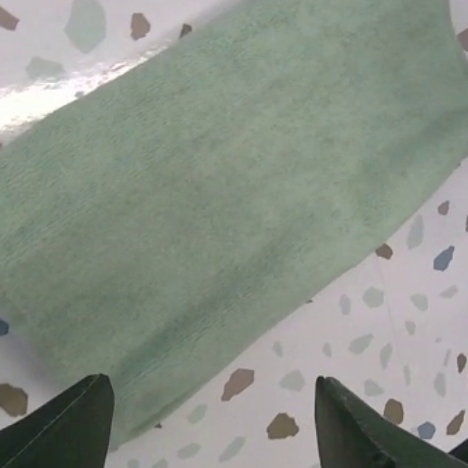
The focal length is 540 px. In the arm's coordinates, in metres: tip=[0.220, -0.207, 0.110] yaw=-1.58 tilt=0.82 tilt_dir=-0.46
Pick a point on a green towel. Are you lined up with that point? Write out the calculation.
Green towel: at (144, 234)
Going straight down, the gripper lands at: (129, 331)
Error right in the picture ~ 0.009 m
Error up in the picture ~ 0.041 m
Picture right, in the arm's axes = (cos(yaw), sin(yaw)) = (cos(-1.58), sin(-1.58)) = (-0.009, -1.000)
Picture up, in the arm's axes = (-sin(yaw), cos(yaw)) = (1.000, -0.009)
Move = error right * picture right + error up * picture up = 0.009 * (-0.009, -1.000) + 0.041 * (1.000, -0.009) = (0.041, -0.009) m
Goal = tip + move = (0.220, -0.207) + (0.041, -0.009) = (0.261, -0.216) m
Length of the move = sqrt(0.041**2 + (-0.009)**2) = 0.042 m
Lined up (within 0.02 m)? 0.042 >= 0.02, so no
